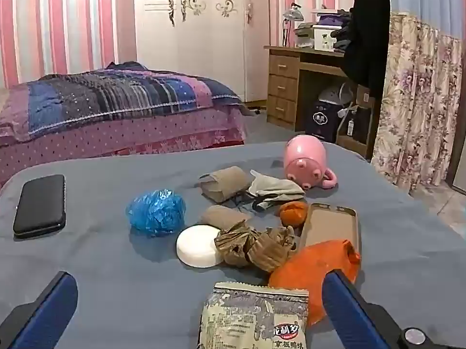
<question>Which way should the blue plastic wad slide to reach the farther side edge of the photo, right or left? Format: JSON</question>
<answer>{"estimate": "right"}</answer>
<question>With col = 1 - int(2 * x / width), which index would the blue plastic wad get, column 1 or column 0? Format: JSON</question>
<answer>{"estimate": "column 1"}</answer>
